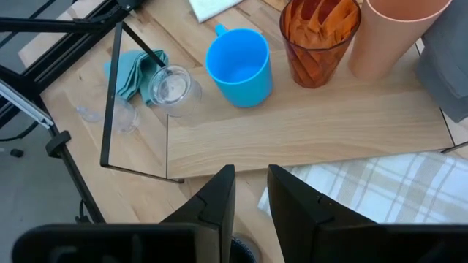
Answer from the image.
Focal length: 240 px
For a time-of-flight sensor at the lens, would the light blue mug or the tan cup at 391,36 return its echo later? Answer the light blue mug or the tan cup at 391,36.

the light blue mug

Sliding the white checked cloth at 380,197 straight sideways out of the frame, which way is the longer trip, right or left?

left

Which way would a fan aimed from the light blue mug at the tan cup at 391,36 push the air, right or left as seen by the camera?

right

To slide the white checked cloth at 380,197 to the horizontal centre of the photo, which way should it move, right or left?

left

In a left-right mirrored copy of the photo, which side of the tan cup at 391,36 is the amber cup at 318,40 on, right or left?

right

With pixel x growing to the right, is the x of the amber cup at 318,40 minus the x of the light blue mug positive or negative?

positive

